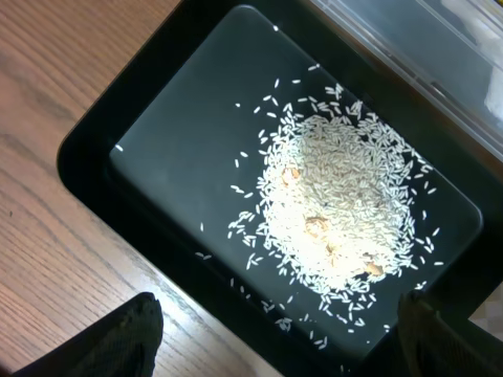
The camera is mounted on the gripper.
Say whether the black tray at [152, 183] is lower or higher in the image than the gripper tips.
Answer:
Higher.
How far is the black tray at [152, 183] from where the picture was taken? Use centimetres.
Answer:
25.3 cm.
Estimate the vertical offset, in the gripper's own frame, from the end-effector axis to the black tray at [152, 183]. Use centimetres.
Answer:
3.6 cm down.
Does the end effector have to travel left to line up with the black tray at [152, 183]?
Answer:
Yes
